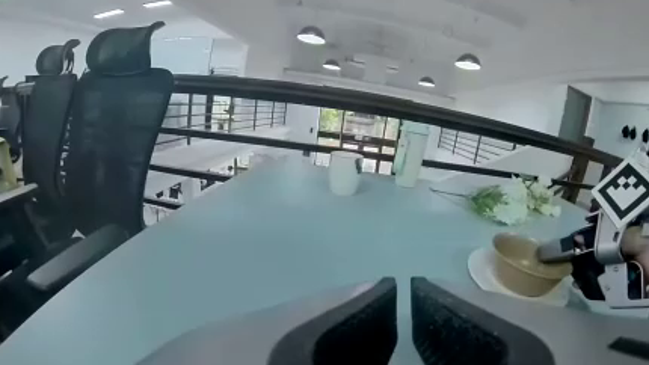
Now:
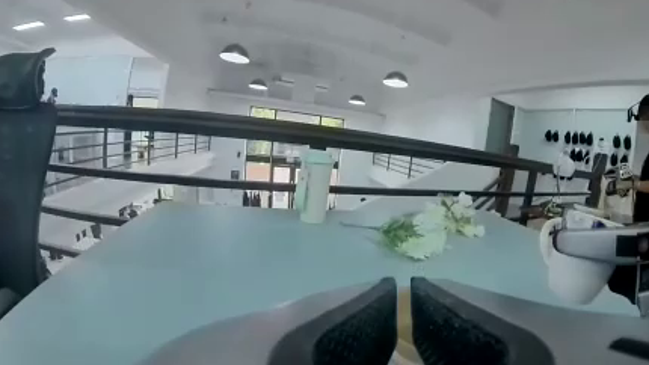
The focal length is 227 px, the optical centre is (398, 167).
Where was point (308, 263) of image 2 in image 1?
[412, 215]
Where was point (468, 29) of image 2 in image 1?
[545, 12]
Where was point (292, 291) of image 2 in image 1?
[404, 233]
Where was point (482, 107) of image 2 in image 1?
[557, 95]
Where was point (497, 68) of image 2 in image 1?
[575, 55]
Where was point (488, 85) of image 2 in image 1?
[564, 71]
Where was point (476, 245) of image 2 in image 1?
[551, 223]
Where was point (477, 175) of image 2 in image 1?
[550, 163]
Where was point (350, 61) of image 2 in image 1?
[422, 42]
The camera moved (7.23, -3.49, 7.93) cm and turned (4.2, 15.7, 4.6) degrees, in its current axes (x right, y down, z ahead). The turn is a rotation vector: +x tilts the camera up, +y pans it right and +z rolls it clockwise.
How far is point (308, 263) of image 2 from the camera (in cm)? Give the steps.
Match in image 1: (412, 215)
Lens distortion: too large to triangulate
Depth ≈ 37.8 cm
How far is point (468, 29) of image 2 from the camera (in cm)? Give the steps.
Match in image 1: (545, 12)
Lens distortion: too large to triangulate
Depth ≈ 400.1 cm
